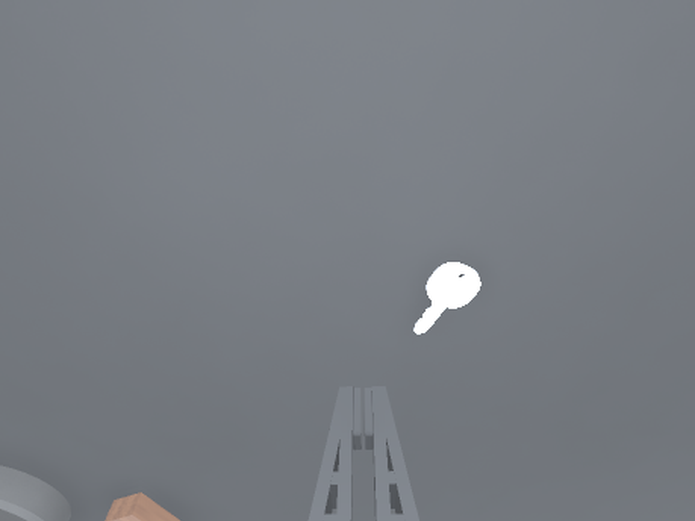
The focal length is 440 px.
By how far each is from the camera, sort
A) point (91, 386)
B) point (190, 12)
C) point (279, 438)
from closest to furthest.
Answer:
1. point (190, 12)
2. point (91, 386)
3. point (279, 438)

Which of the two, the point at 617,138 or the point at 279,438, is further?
the point at 279,438

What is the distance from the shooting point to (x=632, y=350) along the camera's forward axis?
208 millimetres

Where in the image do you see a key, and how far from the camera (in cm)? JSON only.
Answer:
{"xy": [448, 291], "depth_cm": 18.4}

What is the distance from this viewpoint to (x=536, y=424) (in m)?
0.240

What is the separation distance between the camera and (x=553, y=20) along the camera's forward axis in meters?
0.131

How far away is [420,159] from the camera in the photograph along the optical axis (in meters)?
0.156

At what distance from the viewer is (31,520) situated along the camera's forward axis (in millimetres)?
256

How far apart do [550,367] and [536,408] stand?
1.25 inches

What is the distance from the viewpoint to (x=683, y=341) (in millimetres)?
205

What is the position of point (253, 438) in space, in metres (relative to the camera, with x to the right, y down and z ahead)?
(-0.052, 0.100, 0.245)

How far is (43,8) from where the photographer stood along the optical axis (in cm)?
13.1

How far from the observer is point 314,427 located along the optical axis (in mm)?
240

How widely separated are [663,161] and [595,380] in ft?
0.385

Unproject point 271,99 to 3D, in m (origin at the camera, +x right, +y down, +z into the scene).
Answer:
(-0.025, -0.052, 0.145)

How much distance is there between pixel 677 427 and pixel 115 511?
13.26 inches

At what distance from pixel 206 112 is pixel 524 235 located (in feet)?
0.411
